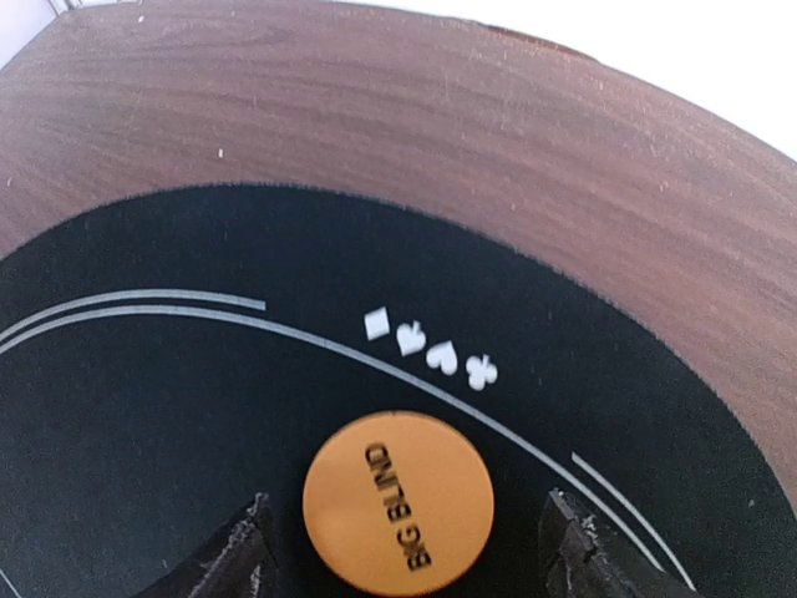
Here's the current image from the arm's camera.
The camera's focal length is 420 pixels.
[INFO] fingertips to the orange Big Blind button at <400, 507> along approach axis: 0.5 centimeters.
